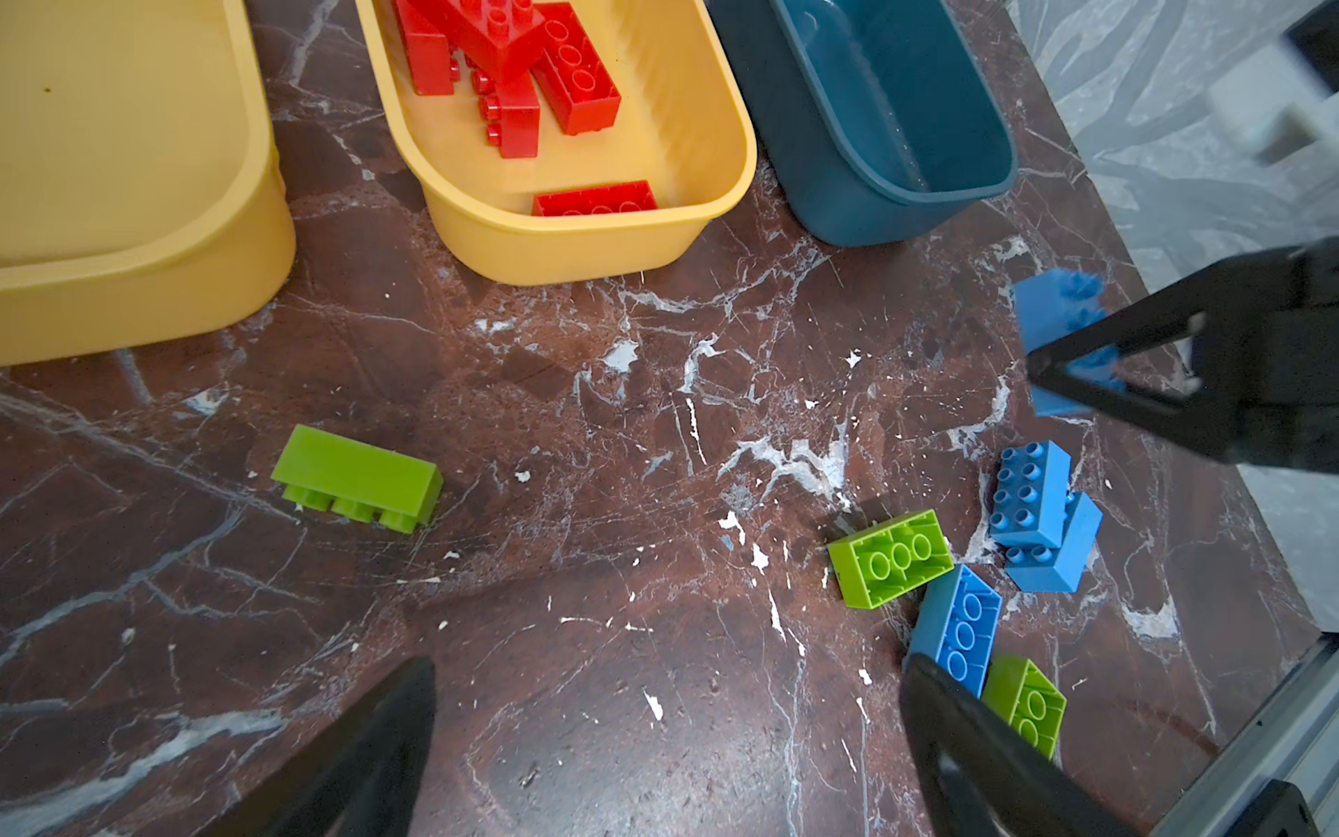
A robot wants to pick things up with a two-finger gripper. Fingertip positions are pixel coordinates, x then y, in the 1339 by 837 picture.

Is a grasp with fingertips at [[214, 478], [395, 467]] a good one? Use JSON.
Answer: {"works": false, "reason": "finger_hits_object"}

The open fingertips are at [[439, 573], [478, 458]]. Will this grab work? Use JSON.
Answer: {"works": false, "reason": "slips"}

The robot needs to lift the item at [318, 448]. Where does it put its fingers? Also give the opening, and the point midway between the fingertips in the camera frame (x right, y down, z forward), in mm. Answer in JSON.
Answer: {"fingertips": [[345, 551], [395, 433]], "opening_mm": 46, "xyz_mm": [-120, 28, 190]}

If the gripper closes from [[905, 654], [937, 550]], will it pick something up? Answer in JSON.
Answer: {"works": true}

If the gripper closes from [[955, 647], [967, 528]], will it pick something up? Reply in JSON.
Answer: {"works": false, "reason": "finger_hits_object"}

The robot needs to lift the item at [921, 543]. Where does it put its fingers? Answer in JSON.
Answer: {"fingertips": [[842, 621], [913, 507]]}

